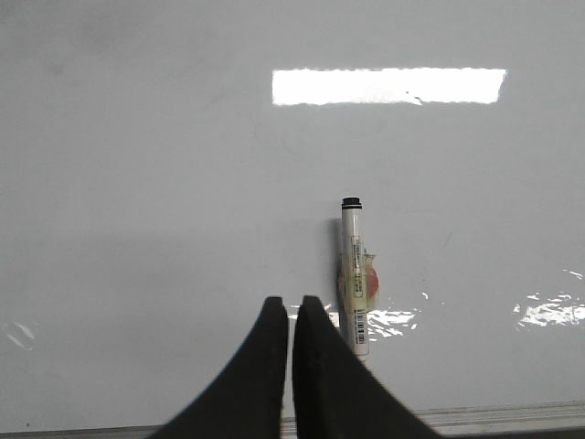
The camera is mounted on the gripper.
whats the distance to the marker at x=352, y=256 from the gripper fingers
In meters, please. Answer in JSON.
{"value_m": 0.217}
